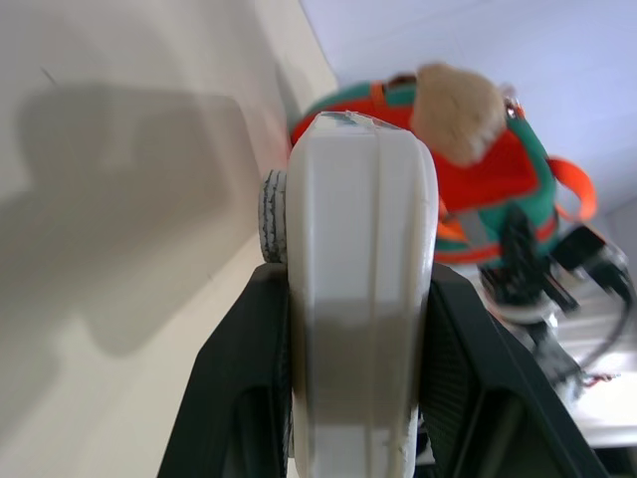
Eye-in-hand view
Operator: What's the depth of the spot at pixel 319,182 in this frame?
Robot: 70 millimetres
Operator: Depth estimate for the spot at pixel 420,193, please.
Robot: 69 millimetres
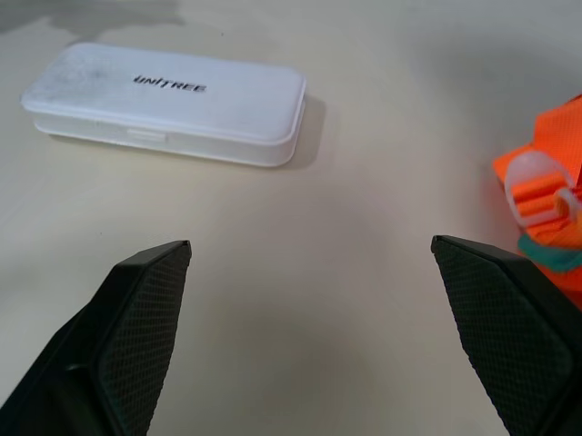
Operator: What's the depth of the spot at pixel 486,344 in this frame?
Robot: 75 millimetres
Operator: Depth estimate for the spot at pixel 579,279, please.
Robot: 175 millimetres
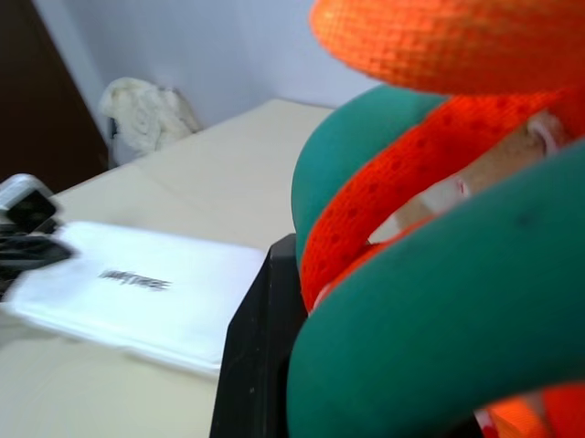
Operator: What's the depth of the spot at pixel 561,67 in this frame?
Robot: 51 millimetres
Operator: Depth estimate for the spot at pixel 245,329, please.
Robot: 64 millimetres
